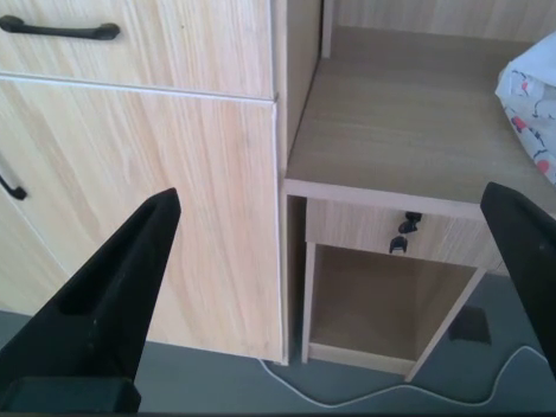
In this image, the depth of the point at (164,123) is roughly 19.0 in.
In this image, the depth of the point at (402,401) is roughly 38.7 in.
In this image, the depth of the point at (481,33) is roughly 29.2 in.
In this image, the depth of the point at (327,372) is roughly 40.8 in.
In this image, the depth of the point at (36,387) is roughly 2.6 in.
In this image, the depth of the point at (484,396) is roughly 38.7 in.
